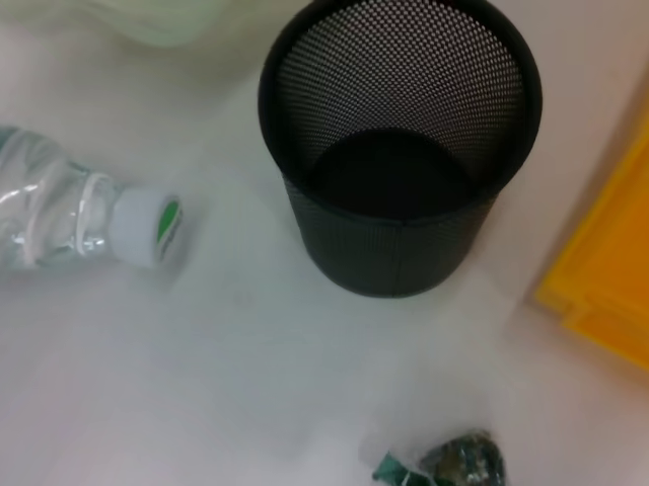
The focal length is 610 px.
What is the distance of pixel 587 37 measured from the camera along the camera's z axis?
303 mm

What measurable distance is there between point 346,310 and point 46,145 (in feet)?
0.46

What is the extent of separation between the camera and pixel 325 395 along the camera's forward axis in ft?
0.84

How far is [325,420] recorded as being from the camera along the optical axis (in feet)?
0.83

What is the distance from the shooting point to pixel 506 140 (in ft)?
0.68

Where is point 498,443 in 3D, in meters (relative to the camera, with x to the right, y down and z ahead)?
(0.067, 0.080, 0.247)

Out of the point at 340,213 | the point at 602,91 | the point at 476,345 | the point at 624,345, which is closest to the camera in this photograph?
the point at 340,213

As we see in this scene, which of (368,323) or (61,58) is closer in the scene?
(368,323)

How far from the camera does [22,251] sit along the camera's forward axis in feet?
0.81

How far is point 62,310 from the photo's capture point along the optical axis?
275 mm

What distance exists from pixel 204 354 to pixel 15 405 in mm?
82

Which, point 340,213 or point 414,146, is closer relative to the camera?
point 340,213

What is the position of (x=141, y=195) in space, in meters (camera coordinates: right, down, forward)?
(-0.075, -0.019, 0.243)

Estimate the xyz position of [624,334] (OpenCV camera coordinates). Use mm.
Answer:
(100, 31, 212)

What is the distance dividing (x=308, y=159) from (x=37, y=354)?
146 millimetres

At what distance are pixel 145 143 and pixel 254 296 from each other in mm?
95

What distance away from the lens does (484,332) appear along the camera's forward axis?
0.856 ft

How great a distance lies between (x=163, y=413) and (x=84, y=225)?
0.08 m

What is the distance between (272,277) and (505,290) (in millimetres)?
102

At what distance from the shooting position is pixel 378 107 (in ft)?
0.87

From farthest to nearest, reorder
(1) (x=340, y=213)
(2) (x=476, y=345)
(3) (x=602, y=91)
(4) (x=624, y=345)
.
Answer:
(3) (x=602, y=91) → (2) (x=476, y=345) → (4) (x=624, y=345) → (1) (x=340, y=213)

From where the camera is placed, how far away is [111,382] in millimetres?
263

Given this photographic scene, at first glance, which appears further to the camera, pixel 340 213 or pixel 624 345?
pixel 624 345
